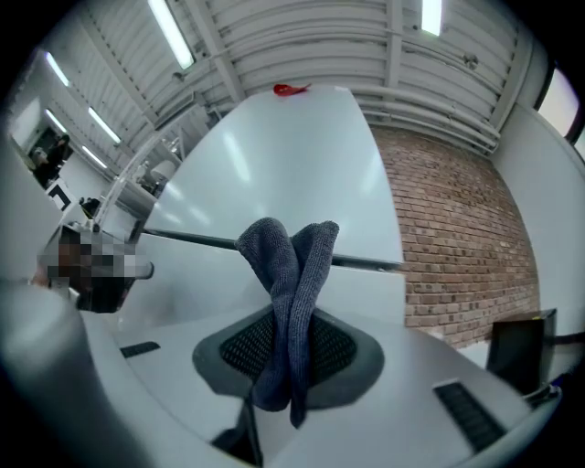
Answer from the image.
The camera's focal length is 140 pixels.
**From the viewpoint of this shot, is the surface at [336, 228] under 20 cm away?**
yes

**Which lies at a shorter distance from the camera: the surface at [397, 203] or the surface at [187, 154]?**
The surface at [397, 203] and the surface at [187, 154] differ in depth, and the closer of them is the surface at [397, 203].

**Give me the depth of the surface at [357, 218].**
The surface at [357, 218] has a depth from the camera of 16.2 cm.

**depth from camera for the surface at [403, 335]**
By my estimate, the surface at [403, 335] is 10.3 cm from the camera.

